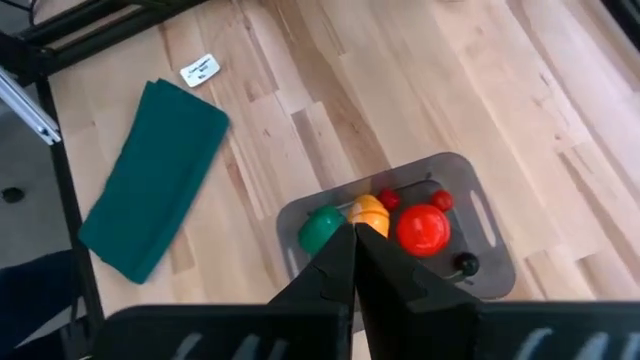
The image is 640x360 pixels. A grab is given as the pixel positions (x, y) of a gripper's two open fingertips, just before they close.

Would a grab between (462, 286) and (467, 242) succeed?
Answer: Yes

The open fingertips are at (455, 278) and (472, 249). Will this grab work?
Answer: Yes

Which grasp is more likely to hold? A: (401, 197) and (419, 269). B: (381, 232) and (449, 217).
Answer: A

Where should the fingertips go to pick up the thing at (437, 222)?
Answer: [[409, 198], [433, 263]]

